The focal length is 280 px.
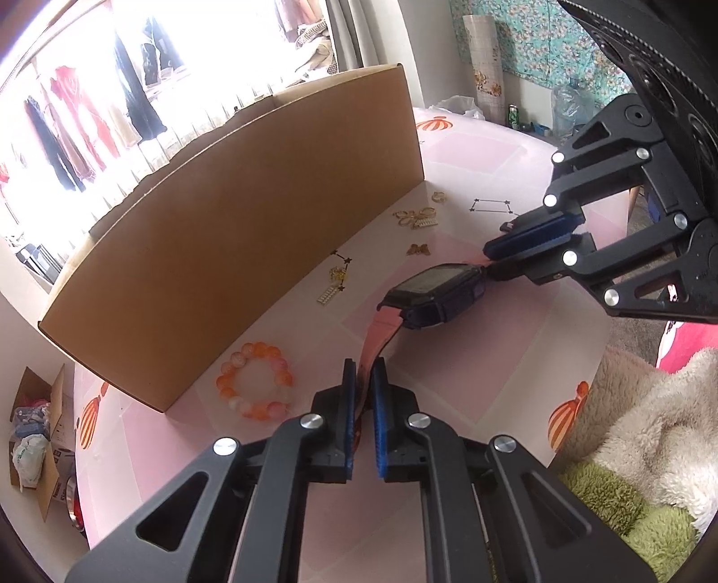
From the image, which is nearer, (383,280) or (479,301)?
(479,301)

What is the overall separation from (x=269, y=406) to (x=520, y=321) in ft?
0.445

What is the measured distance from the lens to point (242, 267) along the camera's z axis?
149mm

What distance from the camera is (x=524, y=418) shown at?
0.308 feet

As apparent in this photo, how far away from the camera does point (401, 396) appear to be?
0.091 m

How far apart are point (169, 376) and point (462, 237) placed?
0.211 meters

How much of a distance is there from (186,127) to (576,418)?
8.171ft

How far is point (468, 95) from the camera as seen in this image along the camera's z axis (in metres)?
1.252

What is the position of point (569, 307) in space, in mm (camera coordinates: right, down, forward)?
(115, 4, 118)

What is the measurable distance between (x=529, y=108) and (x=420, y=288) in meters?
1.813

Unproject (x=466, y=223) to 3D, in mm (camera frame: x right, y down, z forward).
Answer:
(76, -55, 178)

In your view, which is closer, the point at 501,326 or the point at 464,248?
the point at 501,326

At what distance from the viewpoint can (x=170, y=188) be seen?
0.098 meters

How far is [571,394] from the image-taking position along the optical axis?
9.2 cm

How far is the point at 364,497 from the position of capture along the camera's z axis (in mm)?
93

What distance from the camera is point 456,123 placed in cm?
30.9

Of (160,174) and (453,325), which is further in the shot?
(160,174)

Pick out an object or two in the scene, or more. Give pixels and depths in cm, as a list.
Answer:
- watch (438,292): 11.7 cm
